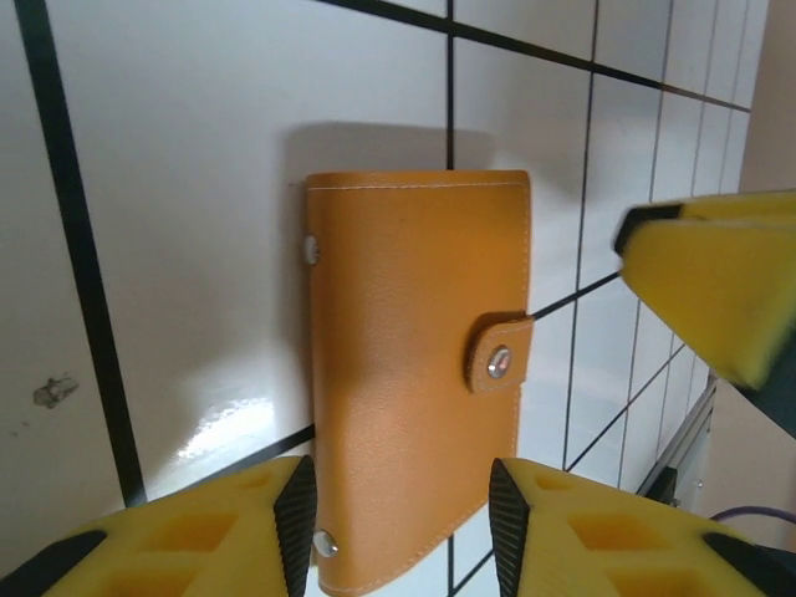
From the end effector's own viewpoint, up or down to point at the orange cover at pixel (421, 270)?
up
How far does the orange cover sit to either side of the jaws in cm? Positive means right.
0.4
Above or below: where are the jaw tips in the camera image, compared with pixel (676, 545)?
above
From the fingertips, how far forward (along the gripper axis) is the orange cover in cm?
3.8
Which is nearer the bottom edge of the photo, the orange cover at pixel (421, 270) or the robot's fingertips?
the robot's fingertips
